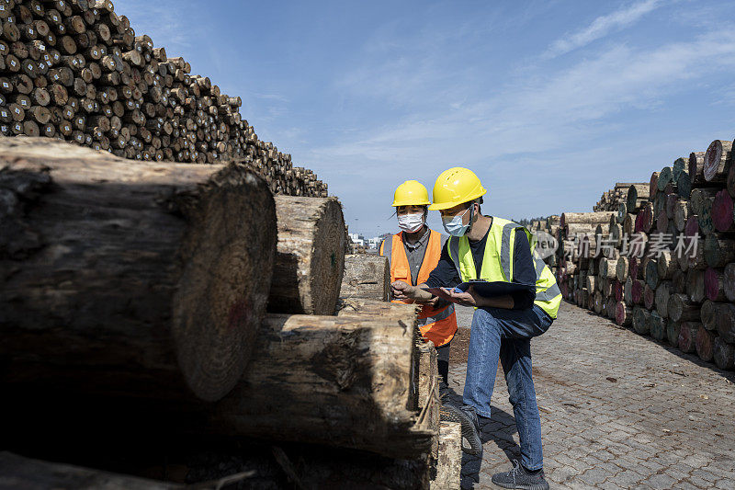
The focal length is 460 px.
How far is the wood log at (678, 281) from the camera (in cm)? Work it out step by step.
Opposite edges: (679, 269), (678, 293)
True span ≈ 40.5 cm
Span in pixels = √((679 − 678)² + (293 − 269)²) = 24 px
Distance = focal length × true span ÷ span in pixels = 460 × 40.5 ÷ 24 = 776.2 cm
